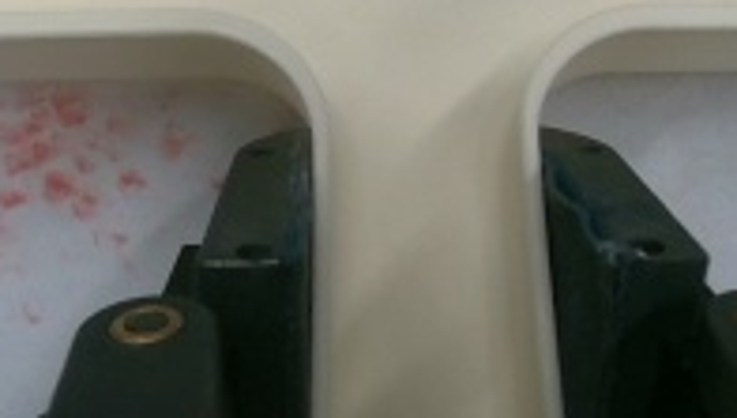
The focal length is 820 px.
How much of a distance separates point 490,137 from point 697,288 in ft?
0.126

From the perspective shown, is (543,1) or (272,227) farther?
(543,1)

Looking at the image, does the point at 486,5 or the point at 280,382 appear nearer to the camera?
the point at 280,382

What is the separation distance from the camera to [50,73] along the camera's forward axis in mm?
102

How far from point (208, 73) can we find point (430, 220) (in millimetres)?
33

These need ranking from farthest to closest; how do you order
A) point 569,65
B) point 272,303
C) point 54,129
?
point 54,129, point 569,65, point 272,303

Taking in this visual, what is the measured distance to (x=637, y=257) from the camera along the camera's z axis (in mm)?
71

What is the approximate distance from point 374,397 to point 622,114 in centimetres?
5.2

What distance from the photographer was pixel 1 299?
11.5 cm

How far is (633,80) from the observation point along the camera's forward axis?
0.112 meters

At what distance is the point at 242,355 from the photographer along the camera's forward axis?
72 millimetres

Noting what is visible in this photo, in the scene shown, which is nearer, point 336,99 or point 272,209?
point 272,209

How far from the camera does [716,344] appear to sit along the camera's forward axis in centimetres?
6.7

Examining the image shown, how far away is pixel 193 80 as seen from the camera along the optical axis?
4.53 inches

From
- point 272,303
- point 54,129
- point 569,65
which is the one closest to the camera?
point 272,303

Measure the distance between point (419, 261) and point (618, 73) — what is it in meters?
0.039

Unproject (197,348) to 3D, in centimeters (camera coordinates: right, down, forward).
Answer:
(-1.3, 1.1, 6.4)

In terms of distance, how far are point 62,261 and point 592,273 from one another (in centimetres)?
7.6

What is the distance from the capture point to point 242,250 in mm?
72

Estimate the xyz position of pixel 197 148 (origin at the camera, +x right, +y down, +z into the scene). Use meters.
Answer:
(-0.025, -0.009, 0.119)

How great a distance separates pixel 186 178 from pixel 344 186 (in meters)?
0.028

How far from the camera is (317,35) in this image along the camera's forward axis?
10.9 centimetres

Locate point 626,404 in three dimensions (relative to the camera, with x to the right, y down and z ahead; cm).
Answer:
(2.4, 1.8, 7.5)
